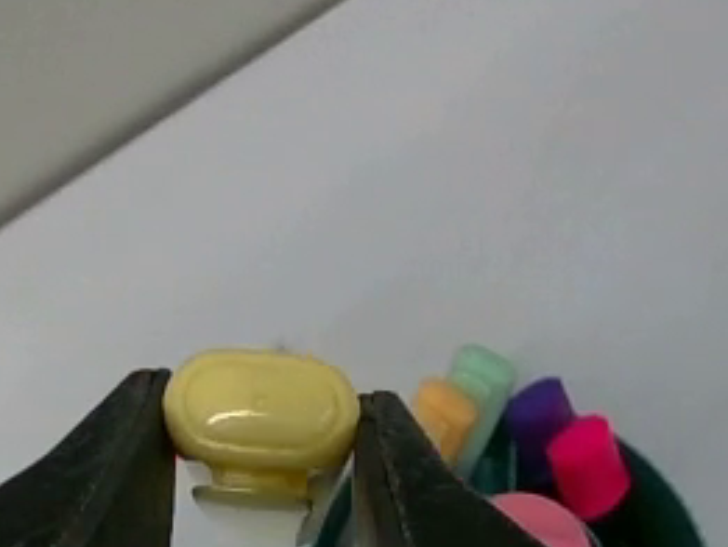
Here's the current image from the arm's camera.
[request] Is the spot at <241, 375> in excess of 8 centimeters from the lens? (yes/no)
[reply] Yes
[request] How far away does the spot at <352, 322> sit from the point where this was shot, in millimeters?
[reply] 539 millimeters
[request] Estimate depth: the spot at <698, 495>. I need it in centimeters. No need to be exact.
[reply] 50 centimeters
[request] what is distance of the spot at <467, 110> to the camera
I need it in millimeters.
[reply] 596 millimeters
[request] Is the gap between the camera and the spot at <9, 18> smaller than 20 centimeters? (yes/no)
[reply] No
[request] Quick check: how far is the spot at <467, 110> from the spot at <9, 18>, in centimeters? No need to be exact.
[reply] 25 centimeters
